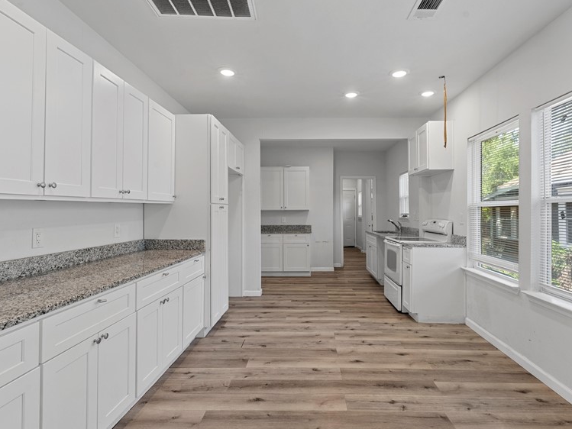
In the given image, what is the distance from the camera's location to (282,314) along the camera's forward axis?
167 inches

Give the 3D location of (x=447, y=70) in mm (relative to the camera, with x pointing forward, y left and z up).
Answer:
(3269, -1623, 1438)

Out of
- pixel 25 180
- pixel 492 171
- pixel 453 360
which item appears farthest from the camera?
pixel 492 171

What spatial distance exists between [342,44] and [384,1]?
638 millimetres

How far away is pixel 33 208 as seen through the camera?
216 cm

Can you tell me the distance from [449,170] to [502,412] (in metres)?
2.91

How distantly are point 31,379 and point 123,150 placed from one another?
1656 millimetres

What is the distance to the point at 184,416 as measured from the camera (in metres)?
2.18

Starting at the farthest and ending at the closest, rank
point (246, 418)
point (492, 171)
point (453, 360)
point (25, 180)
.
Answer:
point (492, 171)
point (453, 360)
point (246, 418)
point (25, 180)

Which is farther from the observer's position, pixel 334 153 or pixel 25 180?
pixel 334 153

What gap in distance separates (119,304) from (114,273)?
253 mm

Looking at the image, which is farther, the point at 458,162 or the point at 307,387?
the point at 458,162

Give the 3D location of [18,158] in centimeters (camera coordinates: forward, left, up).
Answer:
(169, 128, 27)

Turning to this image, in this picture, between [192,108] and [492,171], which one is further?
[192,108]

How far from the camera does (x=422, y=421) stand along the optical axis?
6.73 ft

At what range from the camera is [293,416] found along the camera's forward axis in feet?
7.03

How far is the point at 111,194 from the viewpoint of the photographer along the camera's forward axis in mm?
2456

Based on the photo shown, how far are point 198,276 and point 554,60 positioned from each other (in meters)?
3.42

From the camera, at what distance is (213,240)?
358cm

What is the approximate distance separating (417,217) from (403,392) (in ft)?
11.5

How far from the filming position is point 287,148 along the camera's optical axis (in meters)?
6.96

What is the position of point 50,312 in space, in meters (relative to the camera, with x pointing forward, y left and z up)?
(1.48, 0.99, -0.41)

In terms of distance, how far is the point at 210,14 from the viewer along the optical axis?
2.39 meters
